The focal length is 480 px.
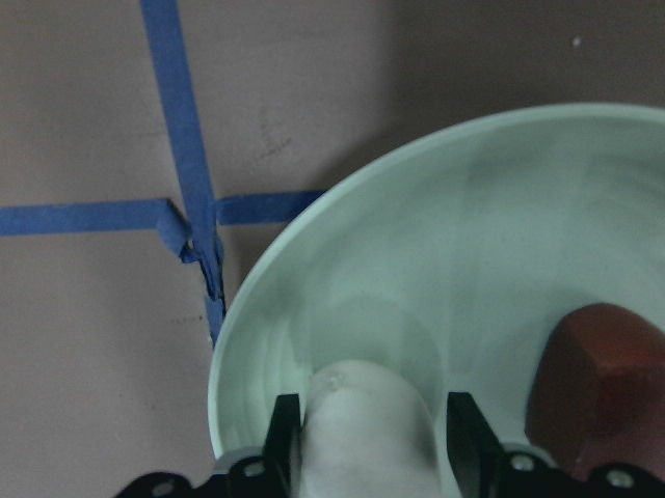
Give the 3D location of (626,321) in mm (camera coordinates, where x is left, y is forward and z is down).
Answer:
(-85, 141, 21)

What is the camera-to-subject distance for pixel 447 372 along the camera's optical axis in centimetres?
16.6

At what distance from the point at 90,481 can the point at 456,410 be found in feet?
0.514

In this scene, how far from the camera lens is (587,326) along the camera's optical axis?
0.141 metres

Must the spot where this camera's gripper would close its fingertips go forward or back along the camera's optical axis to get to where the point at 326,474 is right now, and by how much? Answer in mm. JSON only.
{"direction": "back", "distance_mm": 28}

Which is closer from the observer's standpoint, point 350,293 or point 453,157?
point 453,157

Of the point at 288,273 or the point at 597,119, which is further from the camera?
the point at 288,273

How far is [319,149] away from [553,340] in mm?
95

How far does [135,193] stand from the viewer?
0.150m

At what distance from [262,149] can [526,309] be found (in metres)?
0.098

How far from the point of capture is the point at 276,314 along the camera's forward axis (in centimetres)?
14.8

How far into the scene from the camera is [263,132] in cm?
14.1

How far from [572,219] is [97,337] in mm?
162

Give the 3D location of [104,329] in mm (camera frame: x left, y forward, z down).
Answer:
(81, 170, 28)

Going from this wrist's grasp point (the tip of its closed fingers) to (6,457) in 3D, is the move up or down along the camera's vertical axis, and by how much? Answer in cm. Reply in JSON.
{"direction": "down", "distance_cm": 2.7}

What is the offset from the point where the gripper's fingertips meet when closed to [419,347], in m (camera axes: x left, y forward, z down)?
(-0.016, 0.002, -0.025)

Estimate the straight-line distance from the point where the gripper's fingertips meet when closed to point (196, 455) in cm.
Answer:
7.9

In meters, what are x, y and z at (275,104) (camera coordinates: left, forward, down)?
(0.017, 0.138, -0.042)

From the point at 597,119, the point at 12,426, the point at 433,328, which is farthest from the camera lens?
the point at 12,426

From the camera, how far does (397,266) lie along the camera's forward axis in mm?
150

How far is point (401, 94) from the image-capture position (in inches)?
5.34

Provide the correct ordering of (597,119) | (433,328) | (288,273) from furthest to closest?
1. (433,328)
2. (288,273)
3. (597,119)

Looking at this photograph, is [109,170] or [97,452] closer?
[109,170]

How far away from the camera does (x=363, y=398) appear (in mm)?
145

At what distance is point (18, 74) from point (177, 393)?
0.384 feet

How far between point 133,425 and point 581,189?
17.8 centimetres

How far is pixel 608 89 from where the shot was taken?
0.134m
